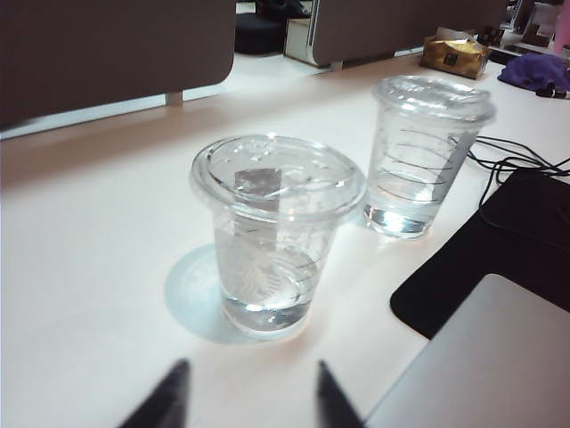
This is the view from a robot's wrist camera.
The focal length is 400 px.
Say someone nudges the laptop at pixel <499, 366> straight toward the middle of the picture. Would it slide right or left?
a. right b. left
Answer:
b
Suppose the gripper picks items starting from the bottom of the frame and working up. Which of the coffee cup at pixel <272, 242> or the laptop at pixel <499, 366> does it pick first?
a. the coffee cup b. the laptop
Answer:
b
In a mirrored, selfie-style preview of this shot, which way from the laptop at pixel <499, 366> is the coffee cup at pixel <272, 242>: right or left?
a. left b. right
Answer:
b
